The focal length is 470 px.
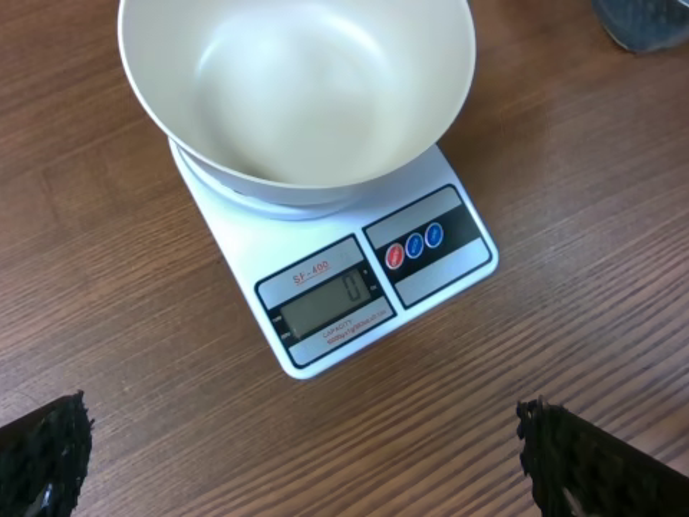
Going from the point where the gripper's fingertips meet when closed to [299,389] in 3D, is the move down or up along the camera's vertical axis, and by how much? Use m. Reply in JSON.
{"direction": "down", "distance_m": 0.044}

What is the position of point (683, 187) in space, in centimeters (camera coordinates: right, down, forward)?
(24.7, -5.2, 35.2)

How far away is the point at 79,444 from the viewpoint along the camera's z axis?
8.9cm

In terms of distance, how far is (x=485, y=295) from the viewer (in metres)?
0.307

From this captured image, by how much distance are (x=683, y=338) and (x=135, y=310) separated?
1.166ft

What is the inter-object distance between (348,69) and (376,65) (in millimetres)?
18

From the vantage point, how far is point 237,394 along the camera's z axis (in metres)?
0.268

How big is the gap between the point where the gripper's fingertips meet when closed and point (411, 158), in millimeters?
136

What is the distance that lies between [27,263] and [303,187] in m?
0.191

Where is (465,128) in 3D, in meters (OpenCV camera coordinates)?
(0.086, -0.092, 0.336)

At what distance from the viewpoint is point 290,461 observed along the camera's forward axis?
264mm

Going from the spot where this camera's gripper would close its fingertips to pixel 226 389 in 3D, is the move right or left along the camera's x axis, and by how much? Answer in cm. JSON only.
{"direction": "left", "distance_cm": 6.3}

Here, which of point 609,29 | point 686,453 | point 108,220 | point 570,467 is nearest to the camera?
point 570,467

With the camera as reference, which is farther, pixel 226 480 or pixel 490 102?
pixel 490 102

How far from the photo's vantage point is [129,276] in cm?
27.5

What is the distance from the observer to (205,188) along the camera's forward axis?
0.894 ft

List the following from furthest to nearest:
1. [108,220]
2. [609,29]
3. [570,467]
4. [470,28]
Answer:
1. [609,29]
2. [108,220]
3. [470,28]
4. [570,467]

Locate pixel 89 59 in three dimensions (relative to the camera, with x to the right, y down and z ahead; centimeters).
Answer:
(-17.4, -13.6, 30.5)

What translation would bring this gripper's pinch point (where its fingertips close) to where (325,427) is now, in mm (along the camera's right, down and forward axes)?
(-5, 65, 177)

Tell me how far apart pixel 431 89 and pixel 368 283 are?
112 millimetres

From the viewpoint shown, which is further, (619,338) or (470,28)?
(619,338)

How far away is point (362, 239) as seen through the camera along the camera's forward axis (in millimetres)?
280

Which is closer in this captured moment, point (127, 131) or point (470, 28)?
point (470, 28)

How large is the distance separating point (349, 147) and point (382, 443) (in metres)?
0.175

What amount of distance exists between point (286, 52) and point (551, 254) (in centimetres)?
21.8

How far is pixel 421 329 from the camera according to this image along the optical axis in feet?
0.968

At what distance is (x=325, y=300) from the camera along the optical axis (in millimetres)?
270
